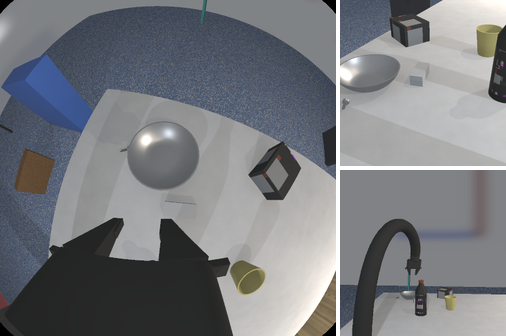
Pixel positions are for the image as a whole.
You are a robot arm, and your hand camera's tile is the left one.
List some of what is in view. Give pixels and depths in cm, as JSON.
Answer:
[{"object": "box", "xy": [276, 172], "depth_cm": 25.0}, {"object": "cup", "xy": [250, 280], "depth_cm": 22.7}, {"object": "bowl", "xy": [163, 155], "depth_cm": 32.7}]

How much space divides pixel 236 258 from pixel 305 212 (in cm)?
28.4

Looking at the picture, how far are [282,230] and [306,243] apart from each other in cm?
16.6

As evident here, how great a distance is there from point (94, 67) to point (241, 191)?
7.279 ft

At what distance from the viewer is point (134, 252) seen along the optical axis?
0.287 m

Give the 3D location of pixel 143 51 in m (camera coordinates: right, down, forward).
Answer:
(-0.346, -1.621, 1.483)

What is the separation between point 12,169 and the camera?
3.938ft

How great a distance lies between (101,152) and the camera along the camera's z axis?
0.338 metres

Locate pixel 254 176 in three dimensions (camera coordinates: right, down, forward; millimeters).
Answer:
(206, 21, 297)

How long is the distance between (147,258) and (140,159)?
0.233 metres

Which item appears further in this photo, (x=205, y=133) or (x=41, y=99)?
(x=41, y=99)

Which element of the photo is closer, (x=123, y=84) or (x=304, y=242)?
(x=304, y=242)

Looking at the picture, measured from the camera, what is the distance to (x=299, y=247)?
0.263 m

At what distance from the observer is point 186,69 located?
54.06 inches

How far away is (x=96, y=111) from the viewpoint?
0.365m

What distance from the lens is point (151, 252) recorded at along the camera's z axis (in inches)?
11.30

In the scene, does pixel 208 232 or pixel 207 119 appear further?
pixel 207 119

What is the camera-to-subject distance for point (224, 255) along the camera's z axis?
0.279 meters
